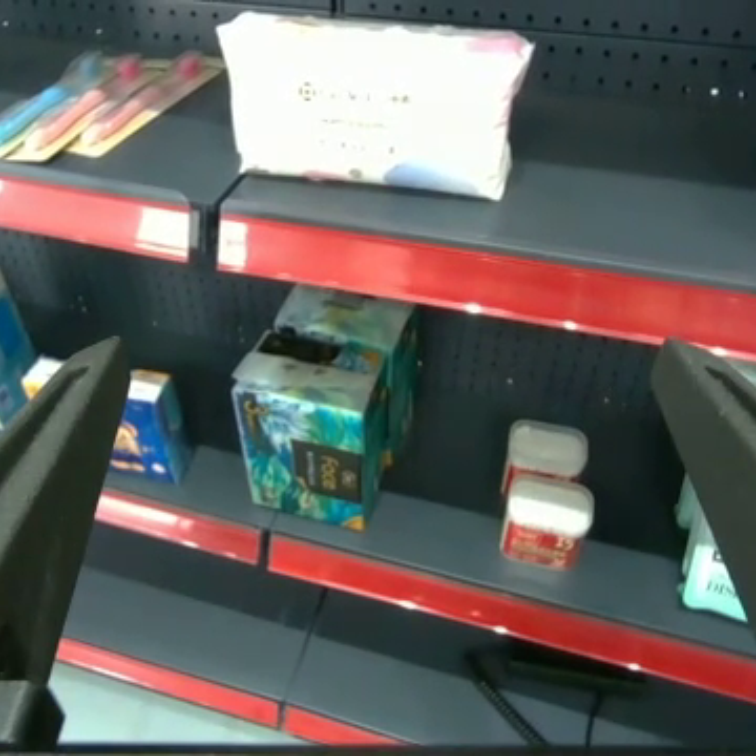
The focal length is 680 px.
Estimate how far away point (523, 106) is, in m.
0.60
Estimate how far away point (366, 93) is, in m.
0.45
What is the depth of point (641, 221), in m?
0.46
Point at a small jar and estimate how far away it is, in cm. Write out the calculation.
Position in the image: (547, 521)
Opposite edges: (538, 564), (555, 482)
Apparent size = √((555 - 538)² + (564 - 482)²) = 84 px
Physical size ≈ 8.9 cm
Distance = focal length × physical size / apparent size = 680 × 8.9 / 84 = 72.0 cm
